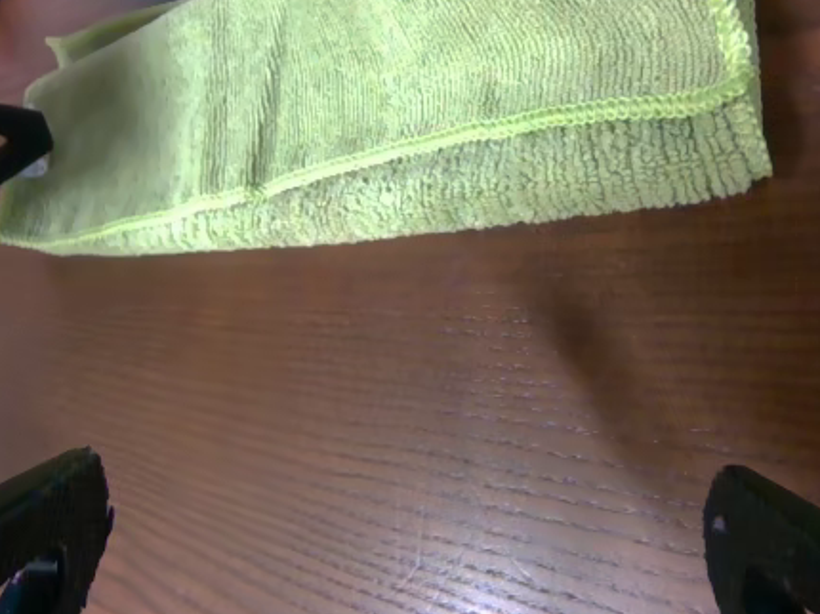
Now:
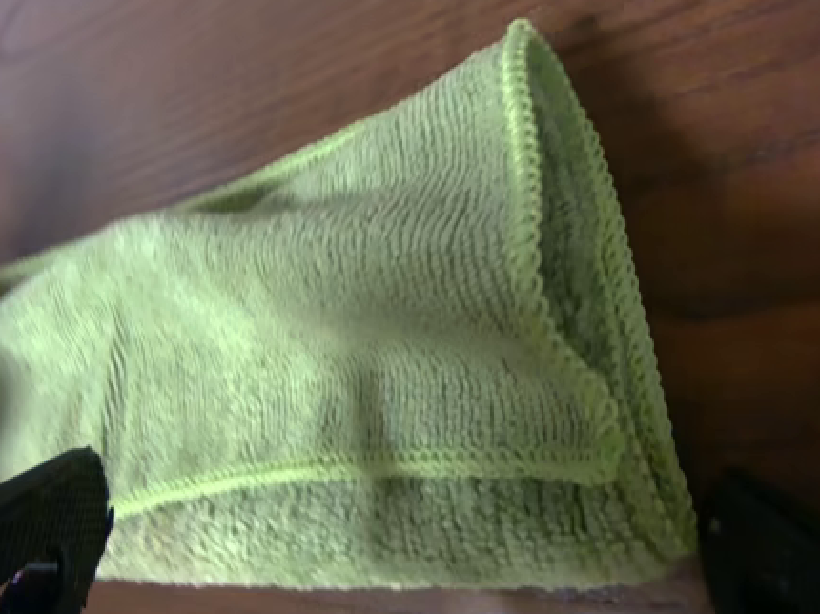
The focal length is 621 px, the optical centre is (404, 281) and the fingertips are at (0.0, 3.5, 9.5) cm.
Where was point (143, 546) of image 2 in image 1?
[299, 211]
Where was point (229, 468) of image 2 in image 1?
[390, 143]
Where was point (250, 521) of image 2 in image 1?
[403, 181]
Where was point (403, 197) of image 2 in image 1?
out of view
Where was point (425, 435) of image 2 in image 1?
[581, 93]
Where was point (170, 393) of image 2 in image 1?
[329, 94]
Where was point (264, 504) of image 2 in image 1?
[415, 170]
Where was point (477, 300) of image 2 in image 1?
out of view
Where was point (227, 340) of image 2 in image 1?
[392, 43]
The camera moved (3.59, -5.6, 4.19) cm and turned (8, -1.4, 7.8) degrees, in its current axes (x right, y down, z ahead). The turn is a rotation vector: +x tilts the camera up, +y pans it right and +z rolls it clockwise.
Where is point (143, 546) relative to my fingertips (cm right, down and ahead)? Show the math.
Match in image 1: (299, 211)
Lens distortion: small
With the camera's turn undone = (299, 211) rotated by (-8, 1.4, -7.8) degrees = (312, 312)
Shift in y = 312 − 546 = -234 px
Pixels from centre = 312 − 281 = 31 px
Depth = (focal length × move down − pixels from centre × move ahead) / shift = (621 × (-5.6) − 31 × 4.19) / (-234) = (-3477.6 − 129.89) / (-234) = -3607.49 / (-234) = 15.4 cm
Right of the camera = (x − centre x) × depth / focal length = (143 − 404) × 15.4 / 621 = -6.5 cm
Down from the camera = (y − centre y) × depth / focal length = (546 − 281) × 15.4 / 621 = 6.6 cm
From the fingertips = (right, down, depth) − fingertips = (-6.5, 6.6, 15.4) − (0.0, 3.5, 9.5) = (-6.5, 3.1, 5.9) cm
Would the fingertips close on that exact spot? no
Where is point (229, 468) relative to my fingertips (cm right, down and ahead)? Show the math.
Match in image 1: (390, 143)
Lens distortion: small
With the camera's turn undone = (390, 143) rotated by (-8, 1.4, -7.8) degrees = (393, 234)
Shift in y = 234 − 468 = -234 px
Pixels from centre = 234 − 281 = -47 px
Depth = (focal length × move down − pixels from centre × move ahead) / shift = (621 × (-5.6) − (-47) × 4.19) / (-234) = (-3477.6 − (-196.93)) / (-234) = -3280.67 / (-234) = 14.0 cm
Right of the camera = (x − centre x) × depth / focal length = (229 − 404) × 14.0 / 621 = -3.9 cm
Down from the camera = (y − centre y) × depth / focal length = (468 − 281) × 14.0 / 621 = 4.2 cm
From the fingertips = (right, down, depth) − fingertips = (-3.9, 4.2, 14.0) − (0.0, 3.5, 9.5) = (-3.9, 0.7, 4.5) cm
Would the fingertips close on that exact spot? no
